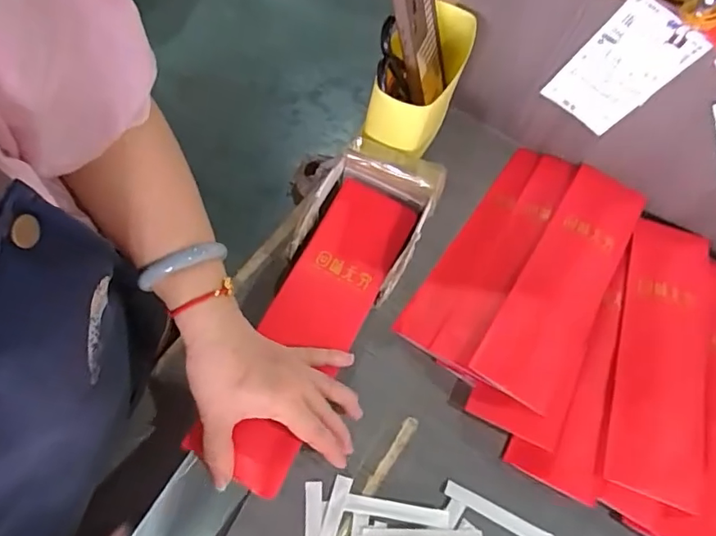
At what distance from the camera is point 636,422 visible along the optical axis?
473 millimetres

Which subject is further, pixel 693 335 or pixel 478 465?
pixel 693 335

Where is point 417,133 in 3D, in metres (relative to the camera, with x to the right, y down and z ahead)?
(0.055, -0.126, 0.493)

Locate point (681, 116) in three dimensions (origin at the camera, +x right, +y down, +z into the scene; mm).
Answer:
(292, -138, 490)

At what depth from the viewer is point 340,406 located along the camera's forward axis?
0.436 metres

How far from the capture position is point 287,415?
37.8 cm

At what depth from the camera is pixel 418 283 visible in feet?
1.741

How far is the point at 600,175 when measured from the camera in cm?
57.1

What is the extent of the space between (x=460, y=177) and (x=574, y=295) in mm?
175

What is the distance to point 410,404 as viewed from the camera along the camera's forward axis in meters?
0.473

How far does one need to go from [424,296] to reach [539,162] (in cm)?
22.3

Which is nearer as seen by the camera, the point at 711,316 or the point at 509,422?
the point at 509,422

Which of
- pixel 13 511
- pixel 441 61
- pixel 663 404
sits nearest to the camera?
pixel 13 511

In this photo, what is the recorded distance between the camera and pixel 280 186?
1316 mm

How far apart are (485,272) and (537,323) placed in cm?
6.7

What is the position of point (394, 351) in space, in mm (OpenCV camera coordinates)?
(33, 76, 491)

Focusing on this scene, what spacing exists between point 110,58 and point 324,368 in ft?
0.899

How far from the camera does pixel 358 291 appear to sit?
47.8 cm

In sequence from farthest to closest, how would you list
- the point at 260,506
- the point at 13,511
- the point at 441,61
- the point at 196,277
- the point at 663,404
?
the point at 441,61 → the point at 663,404 → the point at 260,506 → the point at 196,277 → the point at 13,511

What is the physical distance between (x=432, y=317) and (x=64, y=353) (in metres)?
0.323

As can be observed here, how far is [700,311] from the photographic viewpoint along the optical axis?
0.528m

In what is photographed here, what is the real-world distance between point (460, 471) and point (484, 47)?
1.360 feet
